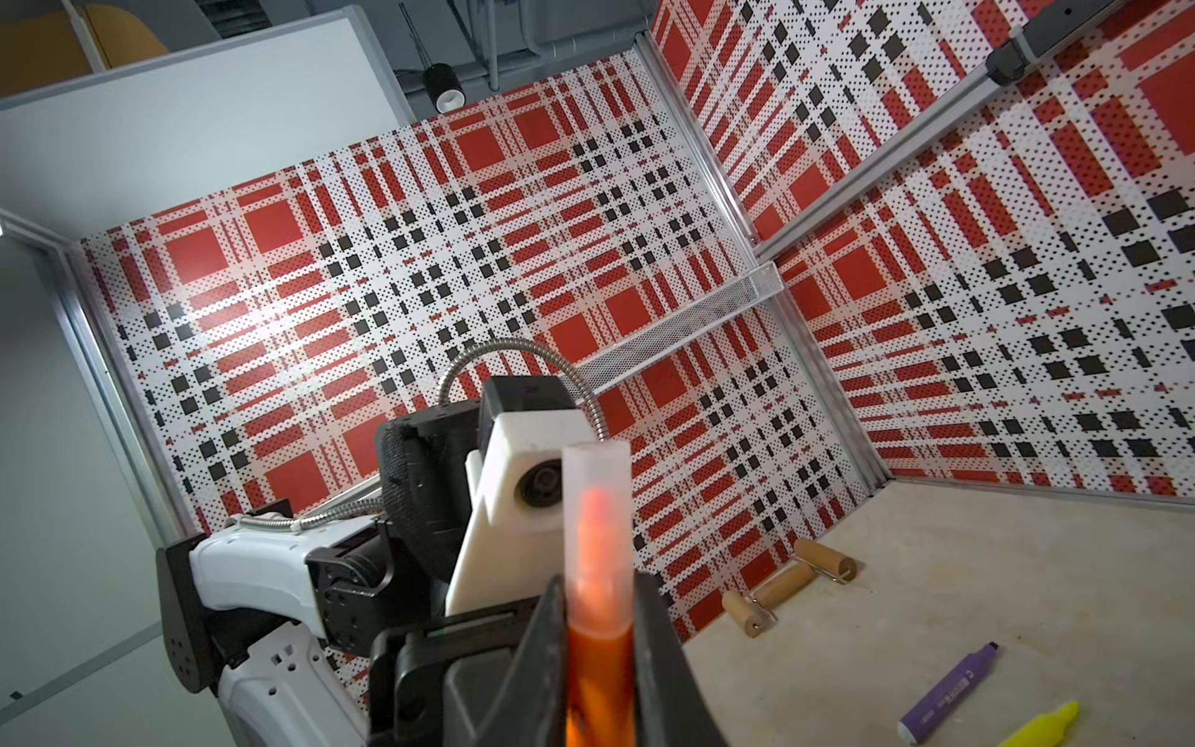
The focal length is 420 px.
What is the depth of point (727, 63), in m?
0.699
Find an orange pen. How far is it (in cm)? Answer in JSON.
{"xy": [599, 556], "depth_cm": 8.1}
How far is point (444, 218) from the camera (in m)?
0.724
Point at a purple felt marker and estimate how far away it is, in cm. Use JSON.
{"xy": [977, 660], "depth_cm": 37.4}
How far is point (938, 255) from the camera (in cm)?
55.4
